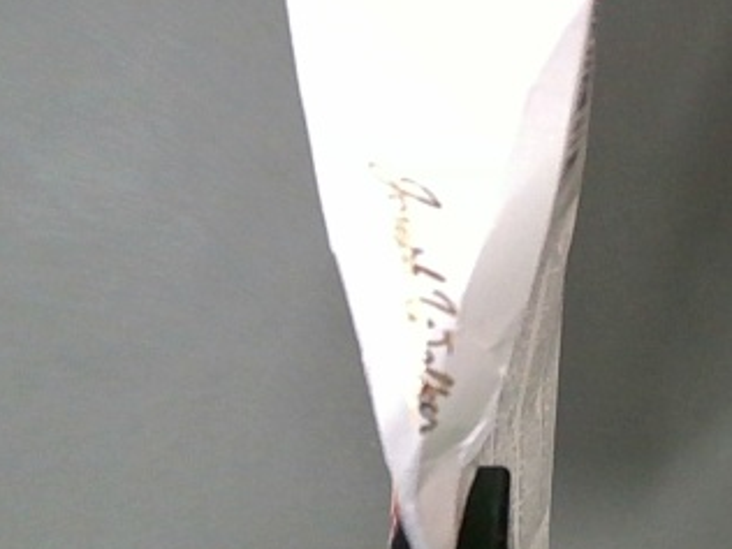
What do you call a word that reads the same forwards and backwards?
It is called a palindrome.
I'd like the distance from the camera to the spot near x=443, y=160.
11.6 centimeters
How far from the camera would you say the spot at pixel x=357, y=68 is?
11.7 centimeters
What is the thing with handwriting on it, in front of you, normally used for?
It looks like paper, which is normally used for writing or printing on.
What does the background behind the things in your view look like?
A plain grey surface
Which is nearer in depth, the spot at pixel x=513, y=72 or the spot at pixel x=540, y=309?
The spot at pixel x=513, y=72
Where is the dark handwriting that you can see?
The handwriting is on the white, paper-like item.
